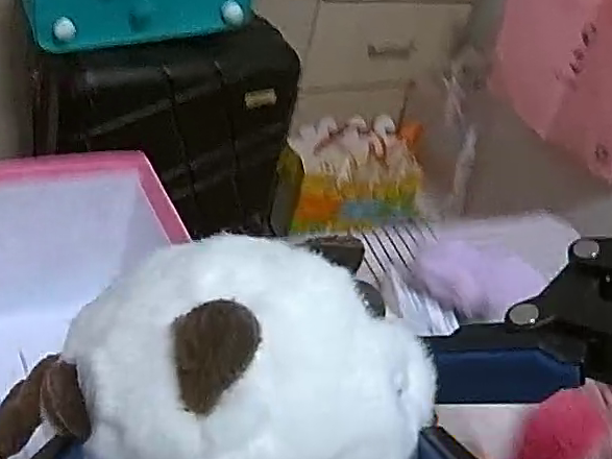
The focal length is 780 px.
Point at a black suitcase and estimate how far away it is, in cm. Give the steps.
Pixel: (167, 119)
Opposite edges: (33, 136), (291, 123)
Span in pixels = √((291 − 33)² + (136 − 123)²) = 258 px
Physical span ≈ 36.3 cm
Depth = focal length × physical span / span in pixels = 780 × 36.3 / 258 = 109.7 cm
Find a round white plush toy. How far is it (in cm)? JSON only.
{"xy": [250, 390], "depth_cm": 12.3}
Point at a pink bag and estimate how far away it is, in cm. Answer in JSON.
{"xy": [584, 67], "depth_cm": 107.9}
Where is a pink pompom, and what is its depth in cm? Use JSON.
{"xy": [553, 437], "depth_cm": 40.5}
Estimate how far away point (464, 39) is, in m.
1.440
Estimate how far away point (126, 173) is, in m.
0.410
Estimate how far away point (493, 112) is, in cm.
137.5
